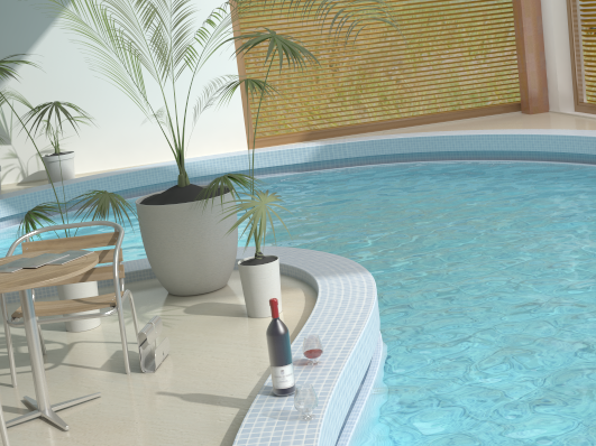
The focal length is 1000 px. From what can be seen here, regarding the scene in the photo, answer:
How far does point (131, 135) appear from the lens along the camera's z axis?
13.2m

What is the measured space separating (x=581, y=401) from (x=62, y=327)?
3179 millimetres

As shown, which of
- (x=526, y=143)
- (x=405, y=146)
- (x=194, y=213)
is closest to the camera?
(x=194, y=213)

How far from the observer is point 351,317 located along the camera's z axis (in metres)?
5.47

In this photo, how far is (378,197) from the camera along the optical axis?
10.5 m

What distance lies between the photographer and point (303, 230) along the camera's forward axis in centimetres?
941

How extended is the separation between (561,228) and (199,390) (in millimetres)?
4373

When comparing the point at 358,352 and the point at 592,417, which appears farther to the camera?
the point at 358,352

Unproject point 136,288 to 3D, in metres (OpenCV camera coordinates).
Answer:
(-1.12, 0.45, 6.99)

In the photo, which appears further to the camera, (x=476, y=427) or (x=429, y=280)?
(x=429, y=280)

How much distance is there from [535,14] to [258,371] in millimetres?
9968

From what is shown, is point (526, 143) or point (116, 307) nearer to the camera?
point (116, 307)

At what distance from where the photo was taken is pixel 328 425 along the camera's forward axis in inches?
168

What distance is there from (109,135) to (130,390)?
8477 millimetres

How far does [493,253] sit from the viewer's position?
773 cm

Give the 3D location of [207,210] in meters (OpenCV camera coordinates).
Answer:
(-0.58, -0.08, 6.40)

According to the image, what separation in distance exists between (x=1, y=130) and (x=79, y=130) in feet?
3.14

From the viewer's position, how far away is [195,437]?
14.3 ft

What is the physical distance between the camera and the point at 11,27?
12627mm

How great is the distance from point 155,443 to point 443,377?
172 cm

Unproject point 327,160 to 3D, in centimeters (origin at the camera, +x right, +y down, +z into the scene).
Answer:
(38, -81, 1284)

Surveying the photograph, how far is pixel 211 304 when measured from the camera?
6.37 meters

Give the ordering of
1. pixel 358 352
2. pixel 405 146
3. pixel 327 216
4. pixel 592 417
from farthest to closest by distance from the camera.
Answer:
pixel 405 146
pixel 327 216
pixel 358 352
pixel 592 417
